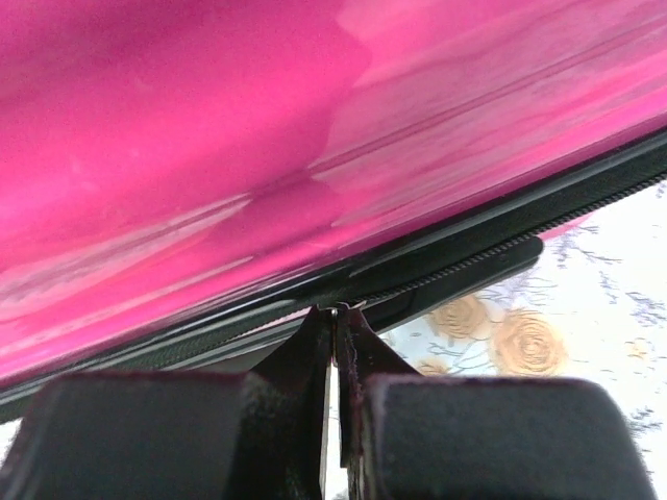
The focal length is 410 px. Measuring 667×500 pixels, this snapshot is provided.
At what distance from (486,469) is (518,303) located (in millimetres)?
209

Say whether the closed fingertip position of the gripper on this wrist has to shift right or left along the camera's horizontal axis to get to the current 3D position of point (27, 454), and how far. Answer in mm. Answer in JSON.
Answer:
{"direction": "left", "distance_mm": 23}

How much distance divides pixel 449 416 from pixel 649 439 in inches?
9.01

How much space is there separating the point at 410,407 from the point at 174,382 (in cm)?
2.0

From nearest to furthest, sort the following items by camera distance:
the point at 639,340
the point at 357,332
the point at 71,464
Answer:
the point at 71,464 → the point at 357,332 → the point at 639,340

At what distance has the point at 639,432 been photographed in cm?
19.6

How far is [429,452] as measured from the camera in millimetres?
31

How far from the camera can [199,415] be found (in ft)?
0.107

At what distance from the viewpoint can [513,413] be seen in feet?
0.106

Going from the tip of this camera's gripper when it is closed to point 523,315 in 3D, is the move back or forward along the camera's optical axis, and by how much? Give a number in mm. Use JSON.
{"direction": "forward", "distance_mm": 69}

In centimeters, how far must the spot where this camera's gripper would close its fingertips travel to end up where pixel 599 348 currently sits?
15.1

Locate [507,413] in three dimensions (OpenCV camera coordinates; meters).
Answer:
(0.014, 0.013, 0.032)

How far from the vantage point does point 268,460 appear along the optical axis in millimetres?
38

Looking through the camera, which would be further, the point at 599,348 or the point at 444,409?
the point at 599,348

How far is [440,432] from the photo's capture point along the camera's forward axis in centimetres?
3.1

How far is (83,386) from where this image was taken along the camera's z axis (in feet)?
0.112

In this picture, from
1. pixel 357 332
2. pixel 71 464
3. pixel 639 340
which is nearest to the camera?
pixel 71 464

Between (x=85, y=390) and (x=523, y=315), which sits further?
(x=523, y=315)

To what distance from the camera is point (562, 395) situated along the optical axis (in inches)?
1.31

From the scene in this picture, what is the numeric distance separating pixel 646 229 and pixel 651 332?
0.181ft

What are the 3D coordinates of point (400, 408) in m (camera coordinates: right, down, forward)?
(0.005, 0.012, 0.033)

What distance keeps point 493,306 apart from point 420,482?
0.208 metres

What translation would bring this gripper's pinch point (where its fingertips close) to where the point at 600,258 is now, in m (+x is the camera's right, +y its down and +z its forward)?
(0.143, -0.016, 0.069)

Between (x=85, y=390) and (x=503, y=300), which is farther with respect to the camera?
(x=503, y=300)

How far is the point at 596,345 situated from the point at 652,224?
0.243 ft

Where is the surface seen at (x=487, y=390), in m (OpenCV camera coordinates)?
(0.012, 0.011, 0.034)

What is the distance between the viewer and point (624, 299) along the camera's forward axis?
21.2cm
